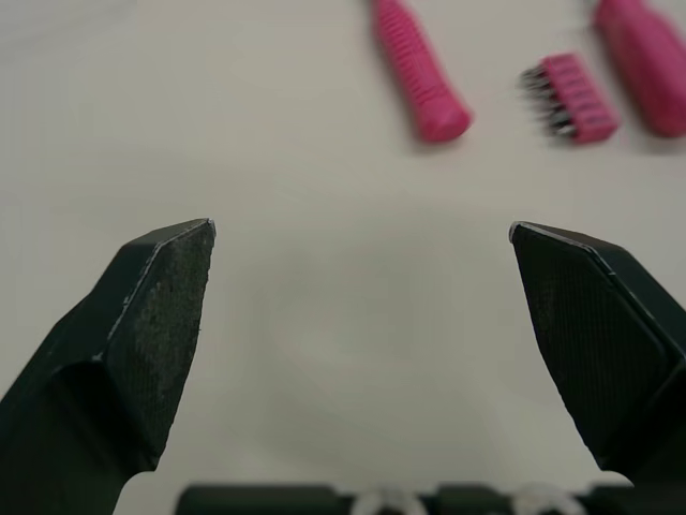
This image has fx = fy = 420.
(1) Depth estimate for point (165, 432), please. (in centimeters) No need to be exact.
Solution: Point (165, 432) sits about 7 centimeters away.
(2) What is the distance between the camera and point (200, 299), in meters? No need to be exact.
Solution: It's roughly 0.09 meters from the lens.
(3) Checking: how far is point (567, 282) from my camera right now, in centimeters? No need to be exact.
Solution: It's roughly 7 centimeters from the lens.
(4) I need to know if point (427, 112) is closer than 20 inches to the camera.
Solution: Yes
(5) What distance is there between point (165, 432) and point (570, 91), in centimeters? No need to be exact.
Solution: I'd say 20 centimeters.
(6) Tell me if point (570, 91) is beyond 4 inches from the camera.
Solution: Yes
